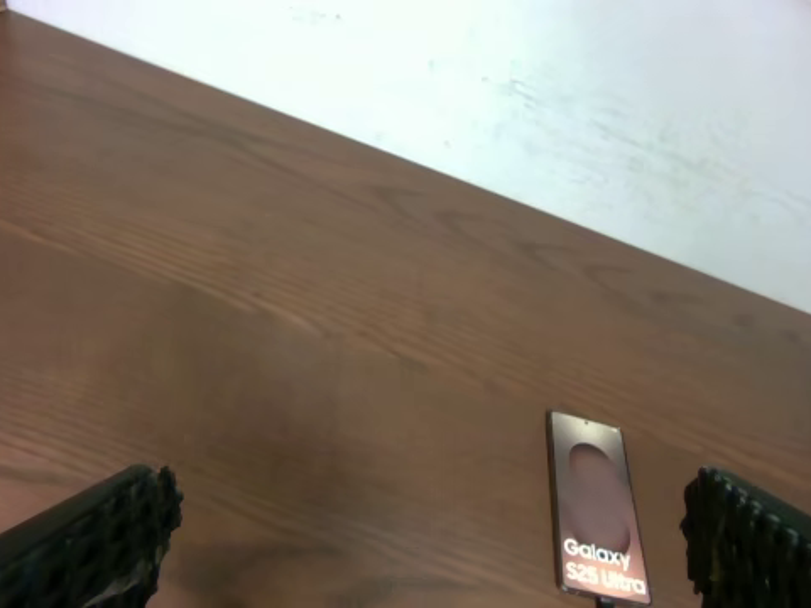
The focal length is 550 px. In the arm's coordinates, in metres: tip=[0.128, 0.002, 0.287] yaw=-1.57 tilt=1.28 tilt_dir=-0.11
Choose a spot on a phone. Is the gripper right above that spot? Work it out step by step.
Phone: at (602, 571)
Going straight down, the gripper lands: below the image
Gap right in the image ≈ 0.244 m
Gap up in the image ≈ 0.116 m
Image right, in the arm's axes = (cos(yaw), sin(yaw)) = (cos(-1.57), sin(-1.57)) = (0.001, -1.000)
Image up, in the arm's axes = (-sin(yaw), cos(yaw)) = (1.000, 0.001)
Move = gap right × image right + gap up × image up = 0.244 × (0.001, -1.000) + 0.116 × (1.000, 0.001) = (0.116, -0.244) m
Target = tip + move = (0.128, 0.002) + (0.116, -0.244) = (0.244, -0.242) m
Length of the move = √(0.116² + (-0.244)²) = 0.270 m
Lined up (within 0.02 m)? 0.270 ≥ 0.02, so no
